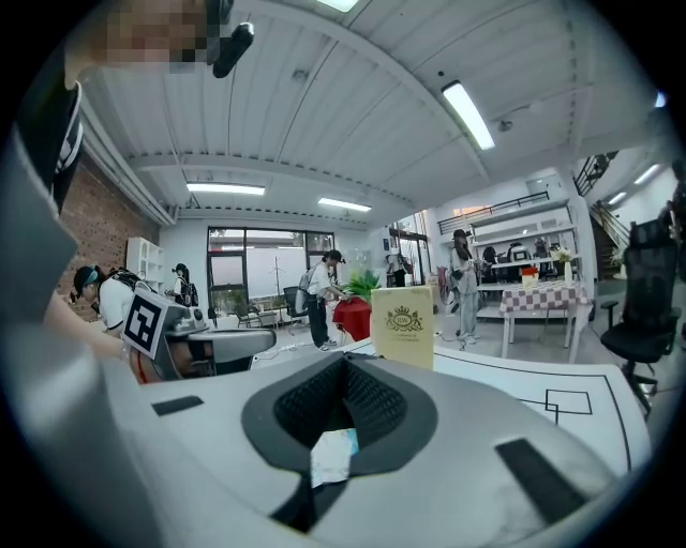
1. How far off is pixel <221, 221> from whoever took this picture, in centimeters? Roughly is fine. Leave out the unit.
348
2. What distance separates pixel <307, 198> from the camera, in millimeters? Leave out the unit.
3486
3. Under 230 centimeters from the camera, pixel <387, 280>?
No
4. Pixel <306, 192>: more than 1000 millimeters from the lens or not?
Yes
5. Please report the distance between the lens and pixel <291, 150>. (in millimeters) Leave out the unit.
1974
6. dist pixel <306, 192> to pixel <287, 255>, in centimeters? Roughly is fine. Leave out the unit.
187
